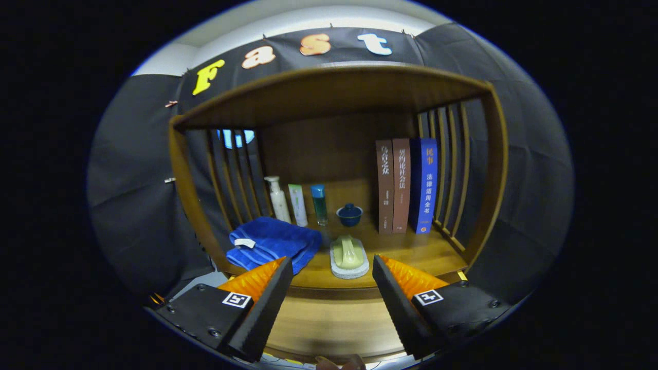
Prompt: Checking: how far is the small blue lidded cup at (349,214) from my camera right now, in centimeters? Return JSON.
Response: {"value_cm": 45.5}

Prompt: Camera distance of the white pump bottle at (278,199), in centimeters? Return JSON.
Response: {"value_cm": 48.3}

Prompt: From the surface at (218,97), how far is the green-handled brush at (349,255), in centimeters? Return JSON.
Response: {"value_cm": 36.5}

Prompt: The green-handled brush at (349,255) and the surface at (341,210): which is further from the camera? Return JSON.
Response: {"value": "surface at (341,210)"}

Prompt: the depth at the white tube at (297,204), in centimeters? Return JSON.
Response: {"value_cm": 48.8}

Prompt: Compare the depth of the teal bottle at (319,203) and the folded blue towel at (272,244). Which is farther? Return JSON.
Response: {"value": "teal bottle"}

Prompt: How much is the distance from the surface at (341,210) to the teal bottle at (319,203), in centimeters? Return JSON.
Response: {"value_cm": 6.6}

